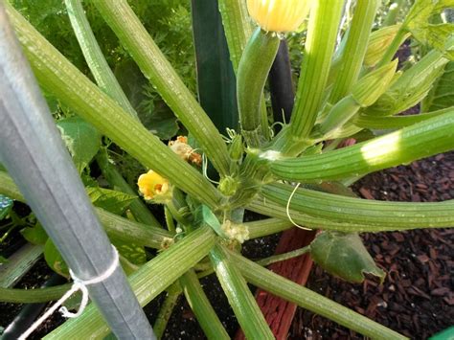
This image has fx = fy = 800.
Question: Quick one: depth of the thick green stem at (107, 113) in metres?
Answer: about 0.584 m

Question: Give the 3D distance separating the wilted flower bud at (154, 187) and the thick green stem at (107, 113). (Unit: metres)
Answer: about 0.119 m

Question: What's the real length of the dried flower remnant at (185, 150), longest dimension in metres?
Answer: about 0.036 m

